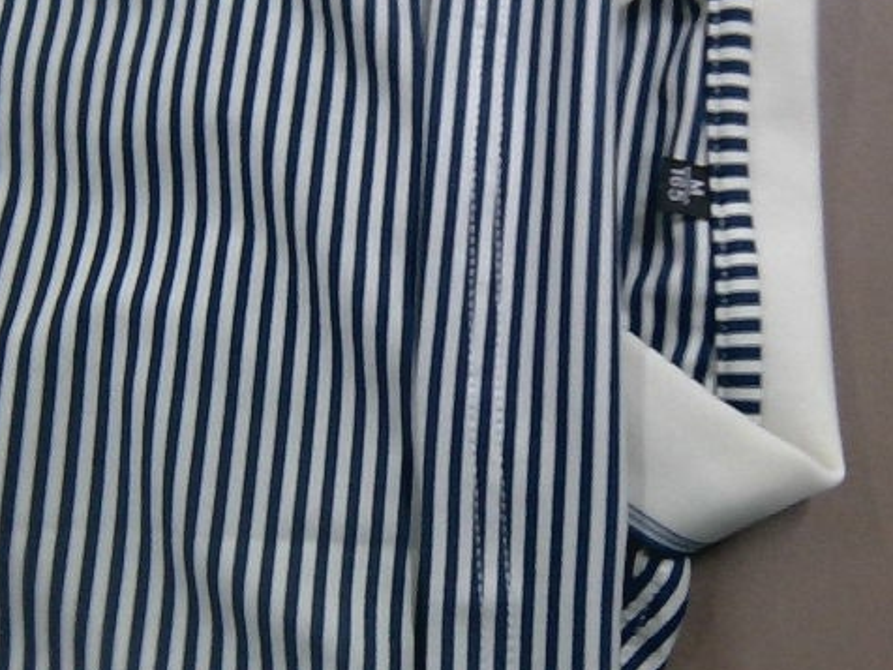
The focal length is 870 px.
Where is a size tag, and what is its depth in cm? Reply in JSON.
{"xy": [681, 188], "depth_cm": 21.7}
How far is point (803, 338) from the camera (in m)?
0.212
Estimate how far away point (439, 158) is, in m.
0.209
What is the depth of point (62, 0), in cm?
22.3
